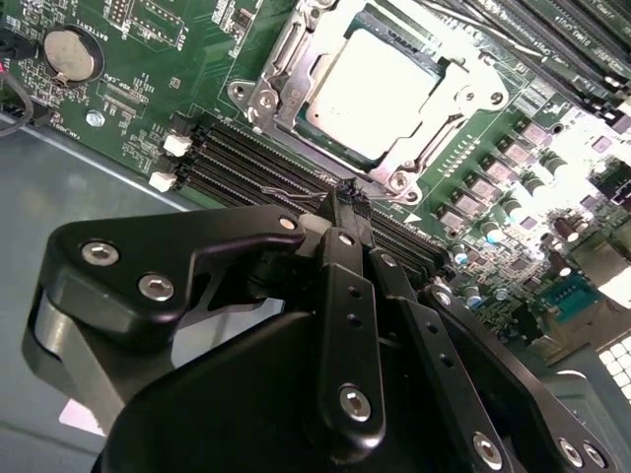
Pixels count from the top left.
The direct distance between the round coin battery at <71, 55> and the cpu cover at <449, 99> works out to 156 mm.
The vector from point <528, 438> to point <17, 221> has a length of 251 mm.
Looking at the round coin battery at <71, 55> and point <587, 247>, the camera sits closer to the round coin battery at <71, 55>.
From where the picture was taken, point <76, 376> is about 70 mm away.
The actual distance between point <76, 376> and point <147, 226> is close to 32 mm.
